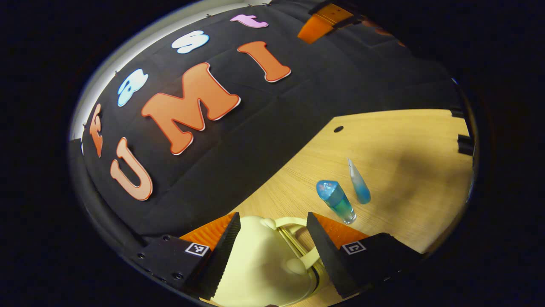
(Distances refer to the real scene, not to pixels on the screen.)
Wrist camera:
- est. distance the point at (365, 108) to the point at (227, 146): 70.8 centimeters
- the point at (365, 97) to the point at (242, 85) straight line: 59.9 centimeters
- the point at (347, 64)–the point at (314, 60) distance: 15.8 centimeters
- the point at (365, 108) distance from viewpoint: 53.6 centimeters
